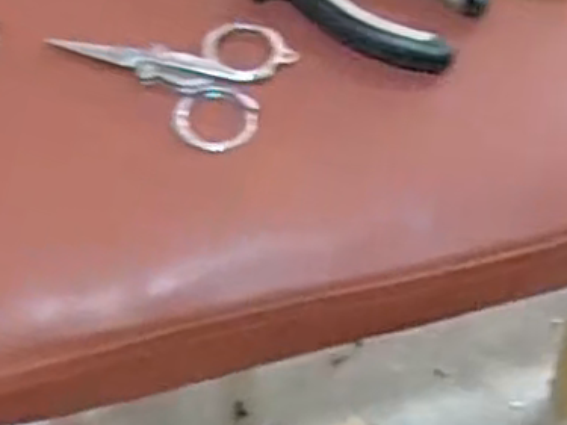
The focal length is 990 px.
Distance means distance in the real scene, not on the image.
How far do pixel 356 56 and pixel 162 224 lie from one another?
0.329 ft

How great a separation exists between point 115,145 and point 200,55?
48 mm

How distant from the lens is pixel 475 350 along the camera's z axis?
30.60 inches

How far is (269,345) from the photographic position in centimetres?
37.6

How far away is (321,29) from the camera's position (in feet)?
1.298

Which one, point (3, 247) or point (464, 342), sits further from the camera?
point (464, 342)

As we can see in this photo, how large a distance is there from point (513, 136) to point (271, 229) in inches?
3.89

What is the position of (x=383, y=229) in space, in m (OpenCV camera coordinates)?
(0.037, 0.006, 0.366)

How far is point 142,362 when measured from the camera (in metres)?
0.373

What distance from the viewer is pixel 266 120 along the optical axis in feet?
1.261

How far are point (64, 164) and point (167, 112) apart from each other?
0.044m

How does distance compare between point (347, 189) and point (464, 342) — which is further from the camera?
point (464, 342)

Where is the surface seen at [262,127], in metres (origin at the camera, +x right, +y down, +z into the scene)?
(-0.008, -0.033, 0.384)

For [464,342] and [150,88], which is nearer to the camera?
[150,88]

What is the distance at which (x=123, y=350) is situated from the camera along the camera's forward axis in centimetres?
36.9

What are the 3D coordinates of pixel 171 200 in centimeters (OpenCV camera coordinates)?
(-4.2, -0.5, 38.2)

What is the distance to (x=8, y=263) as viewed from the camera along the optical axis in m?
0.380

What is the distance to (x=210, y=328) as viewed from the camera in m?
0.365

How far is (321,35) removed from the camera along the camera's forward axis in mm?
395

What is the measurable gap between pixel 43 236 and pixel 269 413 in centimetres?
43.7

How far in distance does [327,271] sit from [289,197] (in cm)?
3.3
